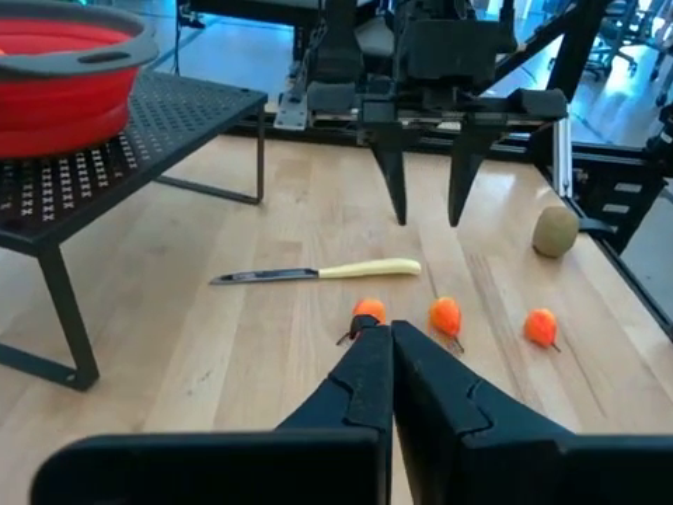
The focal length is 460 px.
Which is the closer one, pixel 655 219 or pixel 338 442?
pixel 338 442

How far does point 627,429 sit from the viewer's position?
0.350 metres

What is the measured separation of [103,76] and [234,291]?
0.710 ft

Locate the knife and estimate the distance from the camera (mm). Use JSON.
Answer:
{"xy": [311, 274], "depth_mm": 469}

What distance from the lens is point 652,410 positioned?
0.368 meters

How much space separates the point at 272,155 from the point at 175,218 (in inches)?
8.56

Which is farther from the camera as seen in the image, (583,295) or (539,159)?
(539,159)

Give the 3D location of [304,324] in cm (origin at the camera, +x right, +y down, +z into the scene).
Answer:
(-2.9, 6.6, 41.4)

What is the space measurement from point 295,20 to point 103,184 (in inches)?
37.90

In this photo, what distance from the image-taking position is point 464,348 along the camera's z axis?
0.407 metres

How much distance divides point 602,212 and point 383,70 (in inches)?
22.33

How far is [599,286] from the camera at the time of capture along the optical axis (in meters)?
0.501

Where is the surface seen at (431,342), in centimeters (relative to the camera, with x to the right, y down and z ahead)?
(1.9, 1.8, 9.1)

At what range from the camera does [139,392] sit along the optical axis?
1.120 ft

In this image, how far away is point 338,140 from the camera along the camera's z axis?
29.94 inches

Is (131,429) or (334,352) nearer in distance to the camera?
(131,429)

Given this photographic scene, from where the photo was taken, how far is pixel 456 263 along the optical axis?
1.690 feet

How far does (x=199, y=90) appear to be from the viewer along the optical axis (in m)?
0.494
